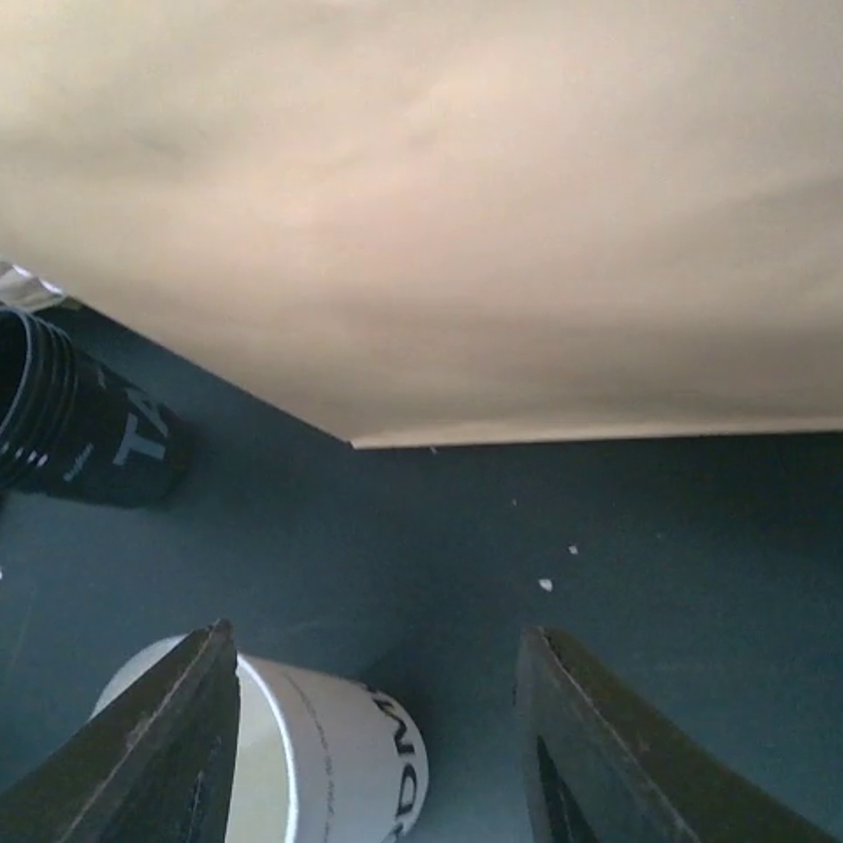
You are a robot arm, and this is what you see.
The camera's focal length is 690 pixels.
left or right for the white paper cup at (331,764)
Left
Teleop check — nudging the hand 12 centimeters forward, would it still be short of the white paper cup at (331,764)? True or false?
False
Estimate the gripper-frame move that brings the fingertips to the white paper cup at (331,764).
Left by 1.1 centimeters, down by 10.6 centimeters, forward by 6.5 centimeters
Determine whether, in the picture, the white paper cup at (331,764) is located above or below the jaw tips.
Below
